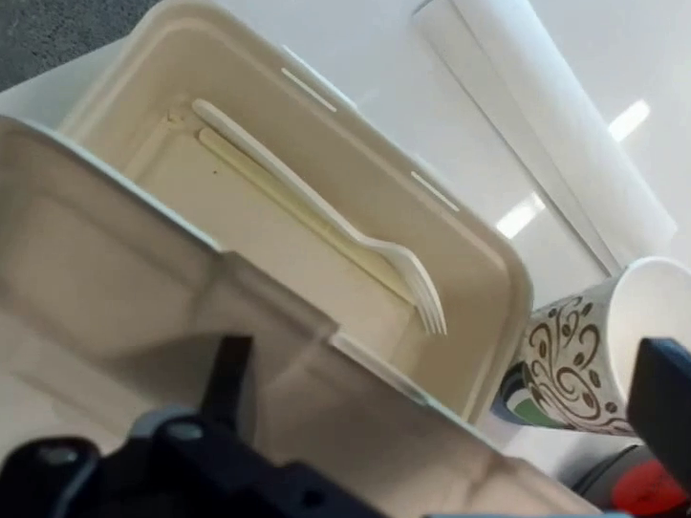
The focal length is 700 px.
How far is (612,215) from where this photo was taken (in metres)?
0.490

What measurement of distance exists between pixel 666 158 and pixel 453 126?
0.206m

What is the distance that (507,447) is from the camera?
0.411m

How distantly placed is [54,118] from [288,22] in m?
0.151

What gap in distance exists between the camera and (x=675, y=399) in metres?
0.143

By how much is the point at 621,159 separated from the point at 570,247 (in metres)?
0.077

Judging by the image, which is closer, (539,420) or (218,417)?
(218,417)

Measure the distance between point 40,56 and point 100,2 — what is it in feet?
0.545

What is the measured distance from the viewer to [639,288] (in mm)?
338

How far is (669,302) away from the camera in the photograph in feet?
1.132

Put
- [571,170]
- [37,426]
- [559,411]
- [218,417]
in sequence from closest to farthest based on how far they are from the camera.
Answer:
[218,417]
[37,426]
[559,411]
[571,170]

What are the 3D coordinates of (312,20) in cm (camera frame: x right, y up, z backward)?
(-2.0, 14.1, -42.2)

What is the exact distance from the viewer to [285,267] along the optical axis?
1.164ft

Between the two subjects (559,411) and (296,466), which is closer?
(296,466)

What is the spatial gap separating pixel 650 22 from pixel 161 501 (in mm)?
600

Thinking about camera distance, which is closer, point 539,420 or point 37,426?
point 37,426

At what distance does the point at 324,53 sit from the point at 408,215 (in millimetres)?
131

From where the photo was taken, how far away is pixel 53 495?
9.4 cm

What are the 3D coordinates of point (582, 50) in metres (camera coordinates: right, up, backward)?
(0.175, 0.154, -0.539)

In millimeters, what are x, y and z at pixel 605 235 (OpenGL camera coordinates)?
(176, 15, -488)

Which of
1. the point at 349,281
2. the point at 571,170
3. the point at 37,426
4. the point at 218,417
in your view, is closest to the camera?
the point at 218,417

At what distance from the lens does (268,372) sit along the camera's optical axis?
0.546 ft

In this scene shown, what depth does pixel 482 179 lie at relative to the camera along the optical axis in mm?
457
